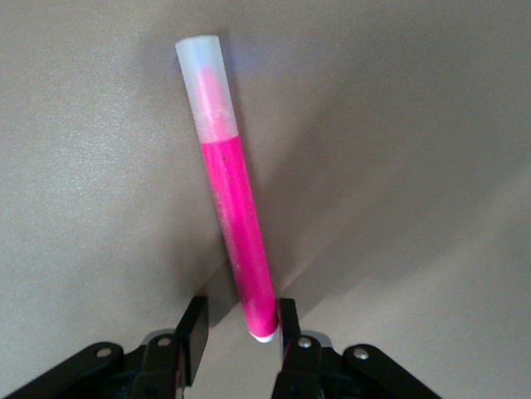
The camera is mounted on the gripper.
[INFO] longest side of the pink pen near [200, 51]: 5 in
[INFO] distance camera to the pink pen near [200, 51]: 4 in
